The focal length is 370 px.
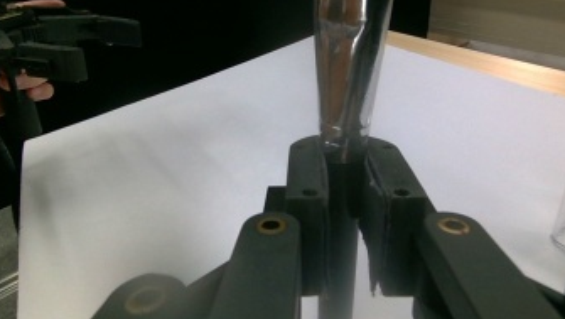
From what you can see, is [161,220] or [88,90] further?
[88,90]

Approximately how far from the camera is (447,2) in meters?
1.561

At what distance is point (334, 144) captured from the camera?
80 millimetres

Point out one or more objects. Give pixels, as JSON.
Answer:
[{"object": "clear tapered sleeve", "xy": [353, 44]}]

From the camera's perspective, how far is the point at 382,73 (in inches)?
18.36

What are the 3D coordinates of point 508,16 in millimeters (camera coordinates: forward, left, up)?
(1366, -897, 570)

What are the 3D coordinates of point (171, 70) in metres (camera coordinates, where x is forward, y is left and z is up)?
(0.916, 0.274, 0.222)

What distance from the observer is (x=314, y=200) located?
0.238 ft

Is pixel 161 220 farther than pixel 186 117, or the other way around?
pixel 186 117

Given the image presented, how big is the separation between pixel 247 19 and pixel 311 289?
977 millimetres

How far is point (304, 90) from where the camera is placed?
46.9 centimetres

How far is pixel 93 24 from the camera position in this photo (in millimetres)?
336

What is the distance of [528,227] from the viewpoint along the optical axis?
0.782 feet

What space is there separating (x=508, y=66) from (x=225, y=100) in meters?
0.384

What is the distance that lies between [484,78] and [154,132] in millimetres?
397

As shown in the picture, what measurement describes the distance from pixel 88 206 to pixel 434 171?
0.314 metres

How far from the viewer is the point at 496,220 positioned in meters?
0.249

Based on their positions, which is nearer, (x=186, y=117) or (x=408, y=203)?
(x=408, y=203)
